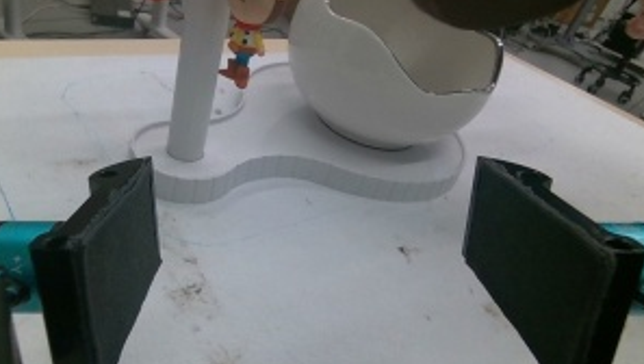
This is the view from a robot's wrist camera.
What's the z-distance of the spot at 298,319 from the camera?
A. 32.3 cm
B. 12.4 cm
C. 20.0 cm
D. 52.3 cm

C.

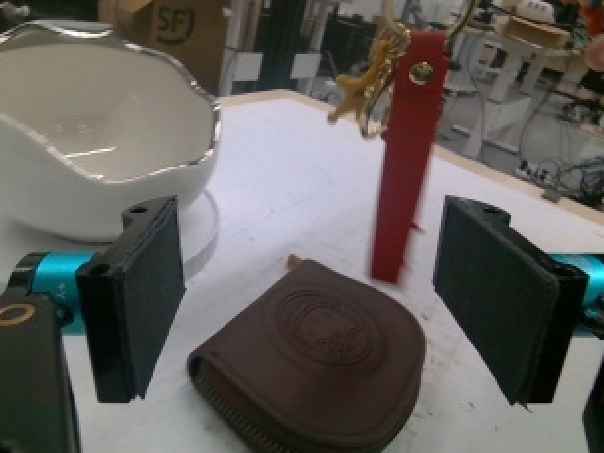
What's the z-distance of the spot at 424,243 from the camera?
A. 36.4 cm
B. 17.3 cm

A.

